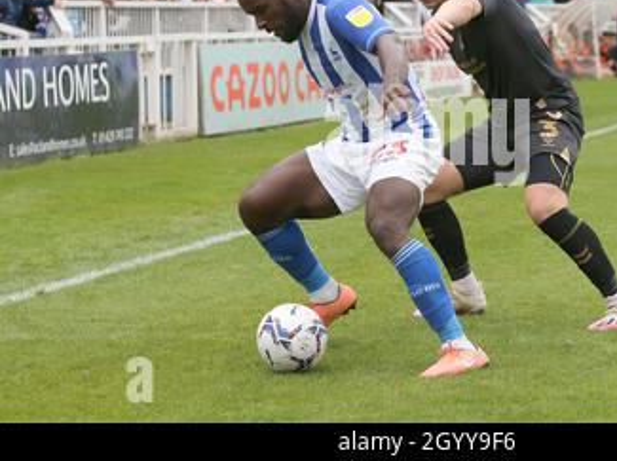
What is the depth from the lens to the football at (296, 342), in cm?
1125.8
